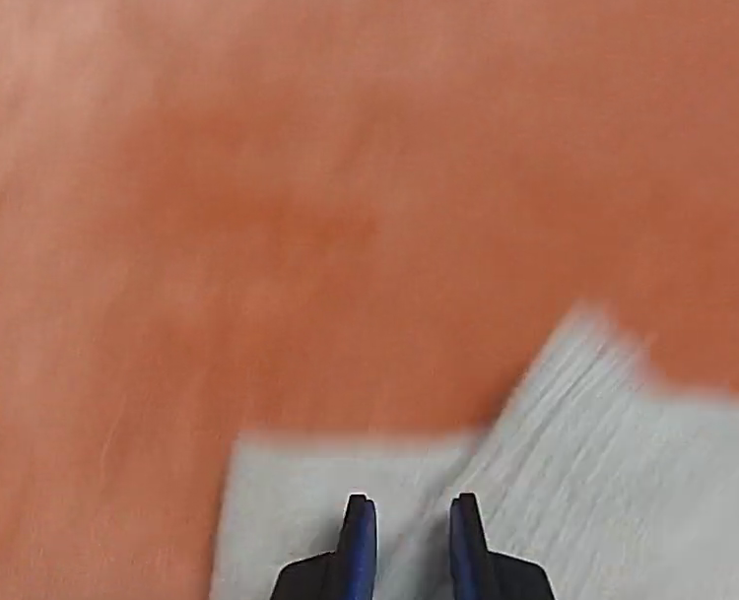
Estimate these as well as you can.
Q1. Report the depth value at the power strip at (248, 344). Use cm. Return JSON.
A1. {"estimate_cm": null}

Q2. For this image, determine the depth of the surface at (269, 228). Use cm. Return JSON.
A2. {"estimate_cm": 18.8}

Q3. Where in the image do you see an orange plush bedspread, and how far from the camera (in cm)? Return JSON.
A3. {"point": [316, 159], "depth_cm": 20.5}

